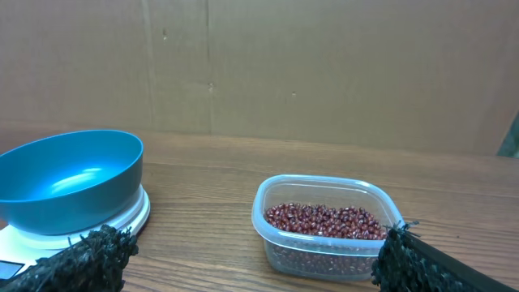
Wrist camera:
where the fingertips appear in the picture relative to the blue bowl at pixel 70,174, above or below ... Below.
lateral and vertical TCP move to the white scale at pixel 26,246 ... Left 9.9 in and down 5.9 in.
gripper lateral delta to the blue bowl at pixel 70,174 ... Left 10.6 in.
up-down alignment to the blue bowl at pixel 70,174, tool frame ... Down 4.9 in.
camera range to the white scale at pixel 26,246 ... 11.2 in.
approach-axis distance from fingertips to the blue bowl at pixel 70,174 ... 9.9 in.
